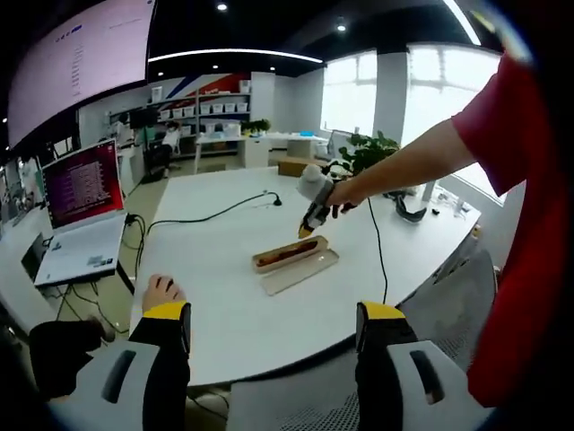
> The spot at pixel (129,301) to the spot at pixel (242,335), how far?
a: 288in
b: 622in
c: 133in
d: 62in
d
> In this image, which is closer: the spot at pixel (242,335) or the spot at pixel (129,301)?
a: the spot at pixel (129,301)
b: the spot at pixel (242,335)
b
> Of the spot at pixel (312,243) and the spot at pixel (193,331), which sits deeper in the scene?
a: the spot at pixel (312,243)
b: the spot at pixel (193,331)
a
> camera to the spot at pixel (249,368) distance pls
a: 22in
b: 10in
c: 32in
d: 15in
b
> Is the gap between the camera and the spot at pixel (323,139) smaller than 200in?
a: No
b: Yes
b
> How far into the scene is the spot at pixel (324,72), counting from the camera?
a: 934in
b: 148in
c: 274in
d: 506in
b
